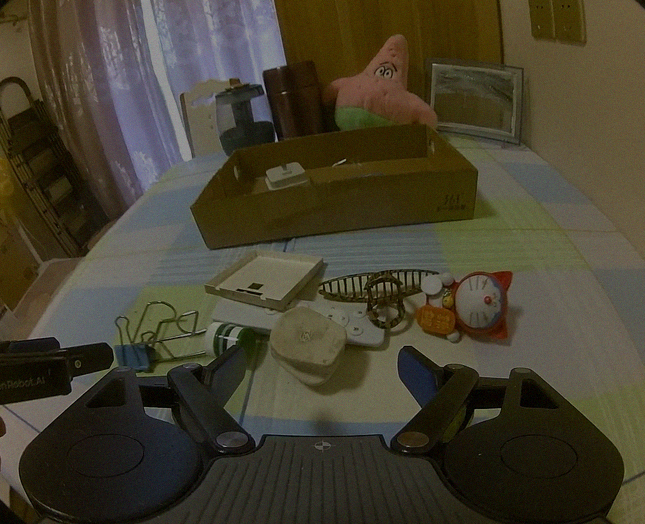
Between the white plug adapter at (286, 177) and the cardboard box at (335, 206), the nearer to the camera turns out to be the cardboard box.
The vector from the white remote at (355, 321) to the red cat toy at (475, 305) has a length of 9.3 cm.
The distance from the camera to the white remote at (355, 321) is 23.8 cm.
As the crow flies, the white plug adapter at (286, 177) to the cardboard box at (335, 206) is 14.2 cm.
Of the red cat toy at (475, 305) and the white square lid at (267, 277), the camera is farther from the white square lid.
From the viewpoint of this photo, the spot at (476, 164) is 46.1 cm away.
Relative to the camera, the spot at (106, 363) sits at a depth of 16.0 cm.
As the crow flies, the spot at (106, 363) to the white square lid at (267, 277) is 17.0 cm.
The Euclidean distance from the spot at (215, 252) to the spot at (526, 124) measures 64.9 cm.
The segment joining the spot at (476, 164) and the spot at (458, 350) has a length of 37.8 cm.
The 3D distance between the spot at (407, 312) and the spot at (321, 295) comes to 7.7 cm.
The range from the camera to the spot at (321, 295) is 27.5 cm.
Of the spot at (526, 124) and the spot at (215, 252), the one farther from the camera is the spot at (526, 124).
